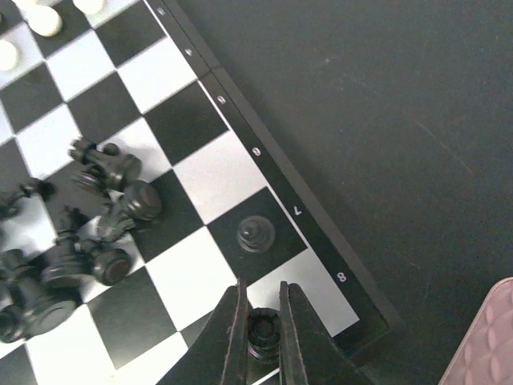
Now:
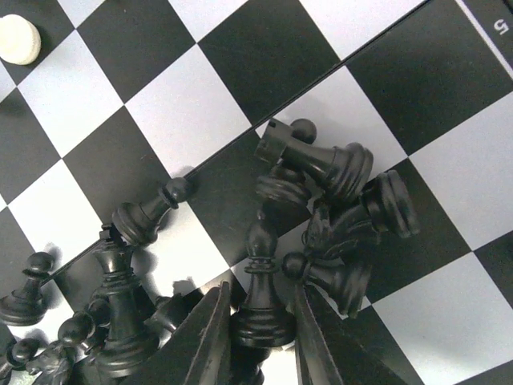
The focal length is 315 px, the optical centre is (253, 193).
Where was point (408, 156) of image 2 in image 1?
[172, 166]
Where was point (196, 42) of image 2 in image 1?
[66, 103]
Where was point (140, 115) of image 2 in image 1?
[24, 143]
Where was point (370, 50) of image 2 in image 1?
[158, 110]
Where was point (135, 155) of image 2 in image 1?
[14, 166]
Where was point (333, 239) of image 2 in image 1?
[112, 210]
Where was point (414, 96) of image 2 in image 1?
[178, 134]
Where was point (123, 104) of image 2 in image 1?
[15, 136]
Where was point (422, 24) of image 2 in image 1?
[185, 98]
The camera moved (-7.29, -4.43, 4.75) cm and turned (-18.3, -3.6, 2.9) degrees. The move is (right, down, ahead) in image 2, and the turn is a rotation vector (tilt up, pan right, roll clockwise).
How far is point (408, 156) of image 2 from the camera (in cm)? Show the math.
In image 1: (172, 166)
Lens distortion: small
Without the rotation = (172, 166) rotated by (18.3, 3.6, -2.9) degrees = (183, 63)
Disparity in x = 183 - 408 = -225 px
Pixels from centre = 183 - 253 = -70 px
Depth = (focal length * move right - pixels from centre * move ahead) / disparity = (315 * (-7.29) - (-70) * 4.75) / (-225) = (-2296.35 - (-332.5)) / (-225) = -1963.85 / (-225) = 8.7 cm
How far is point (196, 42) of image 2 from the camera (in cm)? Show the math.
In image 1: (66, 103)
Lens distortion: small
Without the rotation = (66, 103) rotated by (18.3, 3.6, -2.9) degrees = (59, -4)
Disparity in x = 59 - 196 = -137 px
Pixels from centre = 59 - 253 = -194 px
Depth = (focal length * move right - pixels from centre * move ahead) / disparity = (315 * (-7.29) - (-194) * 4.75) / (-137) = (-2296.35 - (-921.5)) / (-137) = -1374.85 / (-137) = 10.0 cm
